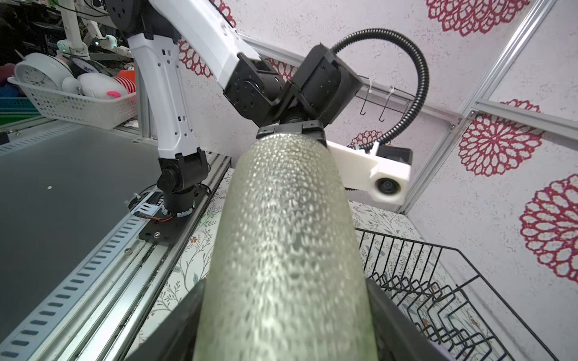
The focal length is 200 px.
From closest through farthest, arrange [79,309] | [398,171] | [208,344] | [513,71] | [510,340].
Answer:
[208,344]
[398,171]
[79,309]
[510,340]
[513,71]

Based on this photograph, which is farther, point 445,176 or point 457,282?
point 445,176

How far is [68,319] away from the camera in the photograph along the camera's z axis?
0.273 meters

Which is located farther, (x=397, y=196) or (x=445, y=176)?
(x=445, y=176)

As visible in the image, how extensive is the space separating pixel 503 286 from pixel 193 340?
730mm

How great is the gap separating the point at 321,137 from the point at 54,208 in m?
0.541

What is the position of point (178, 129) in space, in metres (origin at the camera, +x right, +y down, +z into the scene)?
(-0.204, -0.081, 0.379)

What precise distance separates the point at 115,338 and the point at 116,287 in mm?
72

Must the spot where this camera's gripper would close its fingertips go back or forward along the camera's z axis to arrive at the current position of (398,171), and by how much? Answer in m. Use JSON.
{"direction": "forward", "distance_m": 0.083}

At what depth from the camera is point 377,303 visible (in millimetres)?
80

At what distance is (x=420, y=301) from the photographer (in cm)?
47.7

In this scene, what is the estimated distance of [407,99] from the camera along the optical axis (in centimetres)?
64.1

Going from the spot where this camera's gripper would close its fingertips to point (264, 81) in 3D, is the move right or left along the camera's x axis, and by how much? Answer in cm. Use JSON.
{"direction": "left", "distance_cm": 2.7}

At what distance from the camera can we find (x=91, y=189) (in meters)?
0.457

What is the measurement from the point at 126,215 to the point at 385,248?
0.666 m

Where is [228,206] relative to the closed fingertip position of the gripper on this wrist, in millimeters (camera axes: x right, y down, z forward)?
(-27, -37, 1)

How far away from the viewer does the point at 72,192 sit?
436 mm

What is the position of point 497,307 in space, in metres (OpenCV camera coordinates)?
(0.515, 0.301, 0.491)

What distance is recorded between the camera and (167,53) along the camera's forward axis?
34.3 cm

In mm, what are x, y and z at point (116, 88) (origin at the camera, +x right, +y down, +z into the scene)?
(-546, -261, 644)

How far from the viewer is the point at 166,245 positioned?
0.398m

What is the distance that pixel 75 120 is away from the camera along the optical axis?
0.630 metres

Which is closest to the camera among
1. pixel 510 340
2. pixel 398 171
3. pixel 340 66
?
pixel 398 171

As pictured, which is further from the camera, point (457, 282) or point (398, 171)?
point (457, 282)

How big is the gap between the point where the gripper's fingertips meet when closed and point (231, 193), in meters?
0.050

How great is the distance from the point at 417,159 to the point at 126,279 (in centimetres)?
90.3

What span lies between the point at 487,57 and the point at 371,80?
1.147 ft
